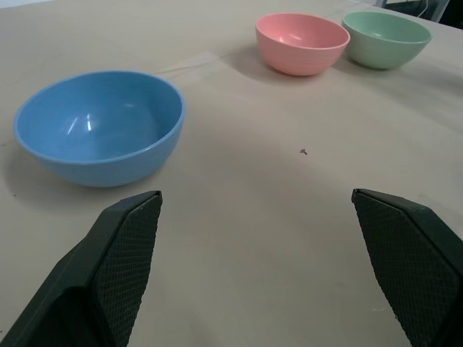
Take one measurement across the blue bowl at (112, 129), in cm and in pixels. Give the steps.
Actual span: about 12.5 cm
Edge pixels: (14, 129), (181, 129)
Span in the image = 181 - 14 = 167 px
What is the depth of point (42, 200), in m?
0.231
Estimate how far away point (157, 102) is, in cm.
28.0
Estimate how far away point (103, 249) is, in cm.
6.3
